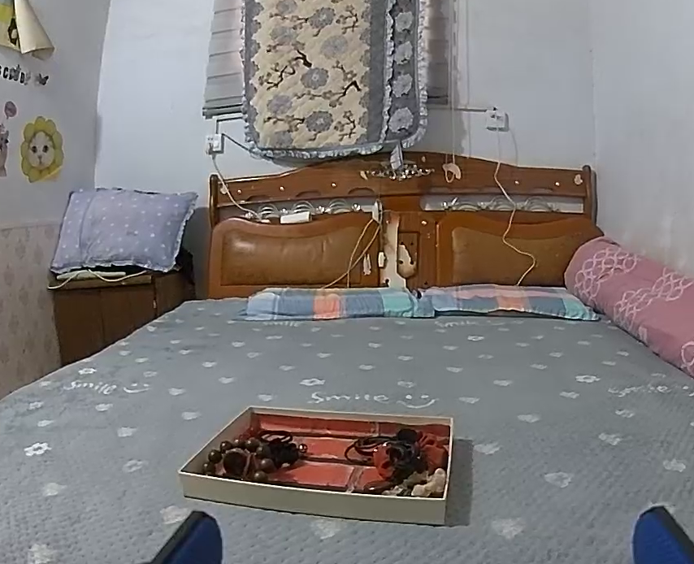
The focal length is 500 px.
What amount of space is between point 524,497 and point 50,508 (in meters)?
0.61

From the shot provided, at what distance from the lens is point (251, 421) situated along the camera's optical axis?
0.78 m

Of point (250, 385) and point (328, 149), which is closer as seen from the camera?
point (250, 385)

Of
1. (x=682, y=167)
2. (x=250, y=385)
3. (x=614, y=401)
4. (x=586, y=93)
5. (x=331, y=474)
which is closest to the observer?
(x=331, y=474)

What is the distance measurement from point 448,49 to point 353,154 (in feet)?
2.30

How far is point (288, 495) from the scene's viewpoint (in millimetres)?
532

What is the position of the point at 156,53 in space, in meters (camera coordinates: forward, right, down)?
(2.372, -1.053, -1.255)

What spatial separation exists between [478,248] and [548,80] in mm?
950

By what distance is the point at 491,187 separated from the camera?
2.21 m

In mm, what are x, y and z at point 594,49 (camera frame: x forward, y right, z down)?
(2090, 1158, -1219)

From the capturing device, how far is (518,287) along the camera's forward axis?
1.94 m

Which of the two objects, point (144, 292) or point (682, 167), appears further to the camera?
point (144, 292)

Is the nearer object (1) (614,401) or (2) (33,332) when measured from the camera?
(1) (614,401)

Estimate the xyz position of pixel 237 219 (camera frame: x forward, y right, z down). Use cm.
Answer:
(231.3, -51.5, -30.3)

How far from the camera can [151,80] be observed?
2388mm

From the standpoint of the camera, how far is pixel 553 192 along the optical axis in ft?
7.17

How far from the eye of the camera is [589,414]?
30.72 inches

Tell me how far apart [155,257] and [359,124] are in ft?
3.48

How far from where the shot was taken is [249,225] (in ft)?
7.50

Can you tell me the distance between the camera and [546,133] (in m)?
2.20

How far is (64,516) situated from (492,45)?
2.45 meters

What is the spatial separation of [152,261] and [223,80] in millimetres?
951

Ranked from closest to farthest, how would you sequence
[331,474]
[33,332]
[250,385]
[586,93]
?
[331,474] < [250,385] < [33,332] < [586,93]
